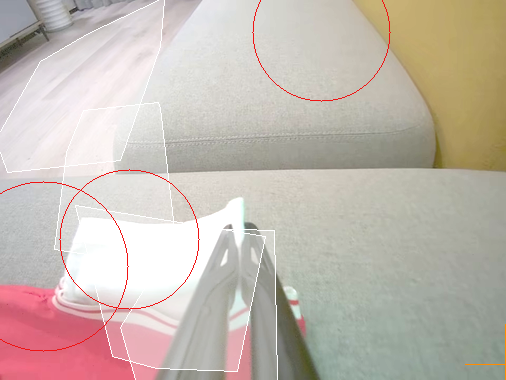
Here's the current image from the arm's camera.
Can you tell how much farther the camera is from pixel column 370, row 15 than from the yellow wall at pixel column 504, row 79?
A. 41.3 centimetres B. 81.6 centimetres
A
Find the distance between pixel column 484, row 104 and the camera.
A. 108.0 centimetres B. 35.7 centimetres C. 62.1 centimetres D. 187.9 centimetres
B
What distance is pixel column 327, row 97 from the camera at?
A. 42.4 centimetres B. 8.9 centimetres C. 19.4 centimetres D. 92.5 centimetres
A
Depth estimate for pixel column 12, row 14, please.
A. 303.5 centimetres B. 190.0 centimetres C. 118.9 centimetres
B
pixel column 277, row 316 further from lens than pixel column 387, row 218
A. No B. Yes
A
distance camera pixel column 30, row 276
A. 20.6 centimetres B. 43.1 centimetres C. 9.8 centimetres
A
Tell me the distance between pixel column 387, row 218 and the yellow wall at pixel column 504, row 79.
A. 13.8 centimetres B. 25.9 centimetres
B
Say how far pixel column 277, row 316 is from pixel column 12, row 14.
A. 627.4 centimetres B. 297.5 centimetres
B
